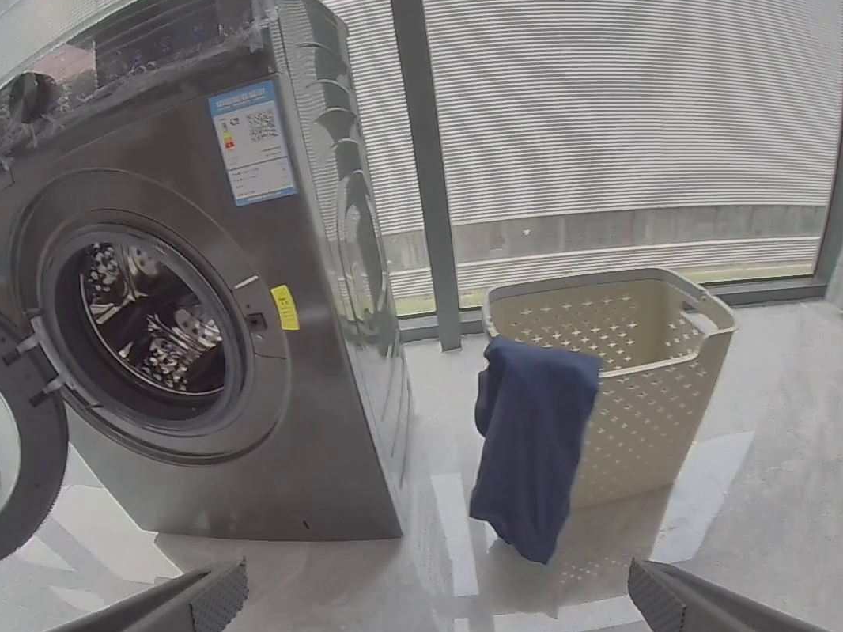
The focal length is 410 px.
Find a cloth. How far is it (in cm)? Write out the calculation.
Location: (534, 406)
Edge pixels: (485, 440), (578, 462)
Size in the image = sqrt((578 - 485)**2 + (462 - 440)**2) = 96 px
Actual size ~ 12.6 cm
Distance = focal length * actual size / size in the image = 410 * 12.6 / 96 = 53.8 cm
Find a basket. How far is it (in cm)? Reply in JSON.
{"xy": [660, 334], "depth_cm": 73.3}
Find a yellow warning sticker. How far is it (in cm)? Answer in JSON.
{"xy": [281, 293], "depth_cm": 42.7}
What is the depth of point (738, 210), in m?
1.12
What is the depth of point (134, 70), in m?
0.29
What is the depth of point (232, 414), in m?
0.54
